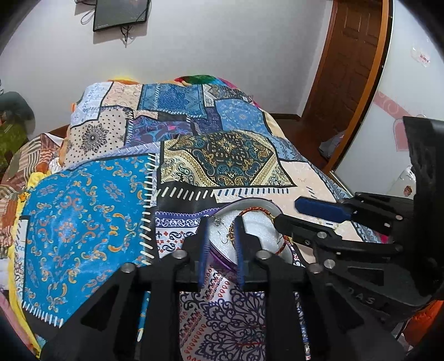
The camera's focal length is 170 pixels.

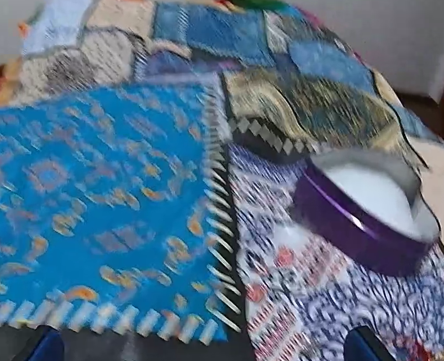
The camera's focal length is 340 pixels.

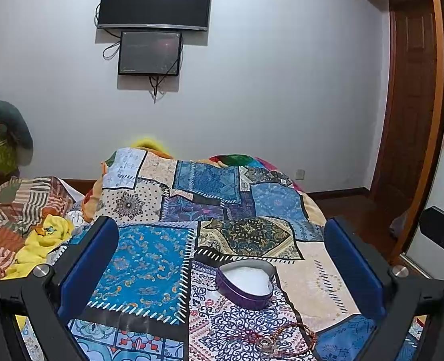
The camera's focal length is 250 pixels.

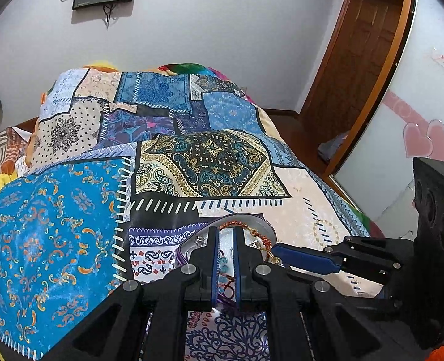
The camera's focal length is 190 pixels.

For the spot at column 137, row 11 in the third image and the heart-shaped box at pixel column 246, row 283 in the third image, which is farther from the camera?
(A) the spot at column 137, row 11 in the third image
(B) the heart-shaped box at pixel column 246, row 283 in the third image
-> A
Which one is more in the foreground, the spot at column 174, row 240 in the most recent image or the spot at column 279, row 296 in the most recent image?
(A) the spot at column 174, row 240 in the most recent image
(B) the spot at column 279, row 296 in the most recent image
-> B
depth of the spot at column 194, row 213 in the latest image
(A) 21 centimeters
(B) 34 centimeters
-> A
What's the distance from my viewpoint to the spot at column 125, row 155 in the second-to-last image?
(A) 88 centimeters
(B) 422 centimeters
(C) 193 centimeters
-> A
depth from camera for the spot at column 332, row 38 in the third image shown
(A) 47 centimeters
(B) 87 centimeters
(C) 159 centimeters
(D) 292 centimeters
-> C
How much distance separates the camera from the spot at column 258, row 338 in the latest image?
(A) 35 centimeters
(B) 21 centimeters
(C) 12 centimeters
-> C
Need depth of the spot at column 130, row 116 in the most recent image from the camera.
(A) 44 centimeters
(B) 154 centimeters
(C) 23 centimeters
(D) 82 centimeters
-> A
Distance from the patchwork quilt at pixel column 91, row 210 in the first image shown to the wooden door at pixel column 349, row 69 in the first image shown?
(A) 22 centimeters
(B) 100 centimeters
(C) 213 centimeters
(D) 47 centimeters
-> C
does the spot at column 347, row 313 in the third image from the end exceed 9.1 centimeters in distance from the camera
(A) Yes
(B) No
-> A
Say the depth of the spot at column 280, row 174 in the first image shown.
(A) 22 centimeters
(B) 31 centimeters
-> B
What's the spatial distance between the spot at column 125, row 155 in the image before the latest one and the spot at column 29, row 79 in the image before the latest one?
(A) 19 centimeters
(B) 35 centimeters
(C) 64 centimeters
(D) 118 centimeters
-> D
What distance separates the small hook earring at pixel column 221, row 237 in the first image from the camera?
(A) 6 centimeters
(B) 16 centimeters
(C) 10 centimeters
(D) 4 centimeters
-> B
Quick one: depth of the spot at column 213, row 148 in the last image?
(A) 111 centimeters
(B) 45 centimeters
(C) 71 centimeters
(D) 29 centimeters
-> D
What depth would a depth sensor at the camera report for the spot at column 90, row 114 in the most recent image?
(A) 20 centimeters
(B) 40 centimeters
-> B
